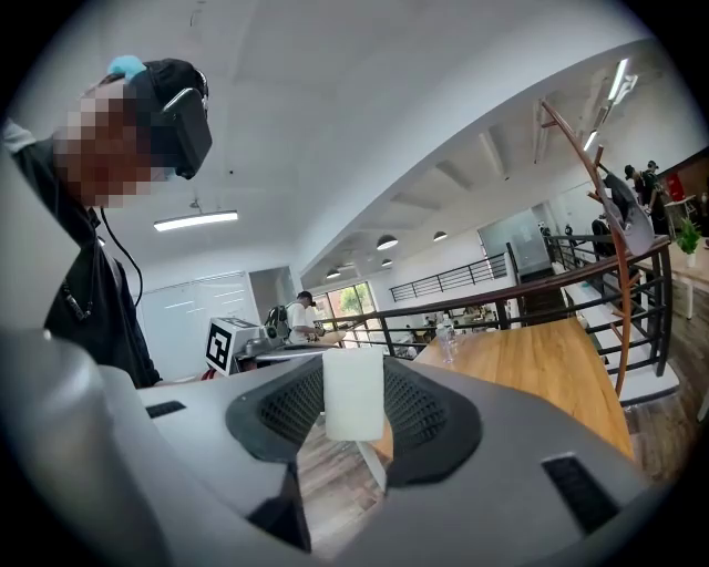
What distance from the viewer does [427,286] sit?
6.67 m

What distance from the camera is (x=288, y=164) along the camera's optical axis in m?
2.31

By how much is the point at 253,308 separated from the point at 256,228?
64.72 inches

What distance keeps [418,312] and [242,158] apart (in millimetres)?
3052

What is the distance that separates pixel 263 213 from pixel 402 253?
5678mm

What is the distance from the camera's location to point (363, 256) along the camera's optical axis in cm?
674.1

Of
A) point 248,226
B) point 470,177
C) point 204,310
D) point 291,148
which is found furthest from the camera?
point 470,177

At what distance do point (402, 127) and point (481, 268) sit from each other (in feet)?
18.92

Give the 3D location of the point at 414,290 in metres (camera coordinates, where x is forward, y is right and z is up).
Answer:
(7.083, 2.561, -0.538)

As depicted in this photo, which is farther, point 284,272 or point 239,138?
point 284,272

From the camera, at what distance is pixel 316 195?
2.43 meters

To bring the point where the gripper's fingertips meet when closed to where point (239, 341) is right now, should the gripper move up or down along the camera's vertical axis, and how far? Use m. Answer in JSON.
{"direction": "down", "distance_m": 0.033}

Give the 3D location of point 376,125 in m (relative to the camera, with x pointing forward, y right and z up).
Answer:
(1.314, 0.197, 1.513)

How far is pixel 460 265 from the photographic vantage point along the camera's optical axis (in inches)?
222.26

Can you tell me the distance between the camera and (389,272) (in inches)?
313.64

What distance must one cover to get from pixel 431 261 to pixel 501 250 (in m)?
2.68

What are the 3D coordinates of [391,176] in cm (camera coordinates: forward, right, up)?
(130.7, 30.6, 88.2)

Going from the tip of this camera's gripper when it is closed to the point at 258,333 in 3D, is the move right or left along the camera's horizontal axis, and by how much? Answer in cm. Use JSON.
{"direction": "left", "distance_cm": 14.6}

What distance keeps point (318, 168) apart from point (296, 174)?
1.999 ft

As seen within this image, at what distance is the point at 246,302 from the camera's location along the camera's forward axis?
8.993ft

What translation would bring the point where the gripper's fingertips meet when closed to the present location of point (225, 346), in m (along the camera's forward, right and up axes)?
(0.077, -0.169, -0.038)

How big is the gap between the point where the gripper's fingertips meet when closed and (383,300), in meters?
7.98

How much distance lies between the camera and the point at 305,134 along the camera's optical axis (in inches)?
74.08

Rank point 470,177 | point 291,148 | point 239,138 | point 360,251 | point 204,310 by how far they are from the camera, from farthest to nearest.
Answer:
1. point 360,251
2. point 470,177
3. point 204,310
4. point 291,148
5. point 239,138

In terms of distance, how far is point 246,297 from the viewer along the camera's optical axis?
9.085ft

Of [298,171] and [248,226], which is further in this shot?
[248,226]

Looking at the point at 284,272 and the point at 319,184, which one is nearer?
the point at 319,184
